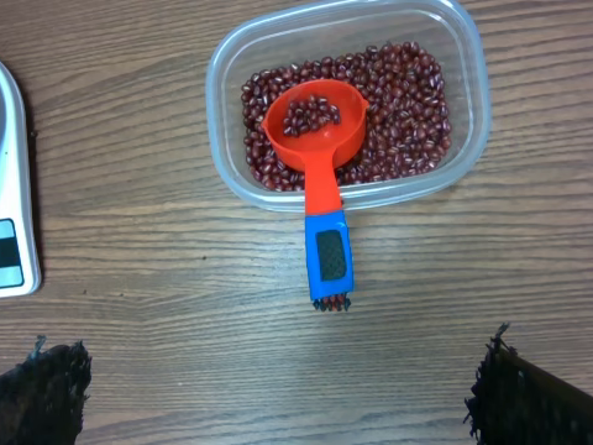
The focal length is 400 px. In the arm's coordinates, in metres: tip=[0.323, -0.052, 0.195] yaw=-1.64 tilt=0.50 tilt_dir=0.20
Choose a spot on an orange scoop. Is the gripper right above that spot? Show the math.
Orange scoop: at (316, 124)
Spot straight below the gripper: (317, 302)
Gap right in the picture ≈ -0.007 m
Gap up in the picture ≈ 0.110 m
Picture right, in the arm's axes = (cos(yaw), sin(yaw)) = (cos(-1.64), sin(-1.64)) = (-0.069, -0.998)
Picture up, in the arm's axes = (-sin(yaw), cos(yaw)) = (0.998, -0.069)
Move = gap right · picture right + gap up · picture up = -0.007 · (-0.069, -0.998) + 0.110 · (0.998, -0.069) = (0.110, -0.001) m
New position = tip + move = (0.323, -0.052) + (0.110, -0.001) = (0.433, -0.053) m
Length of the move = √(0.110² + (-0.001)²) = 0.110 m
Lined up (within 0.02 m)? 0.110 ≥ 0.02, so no
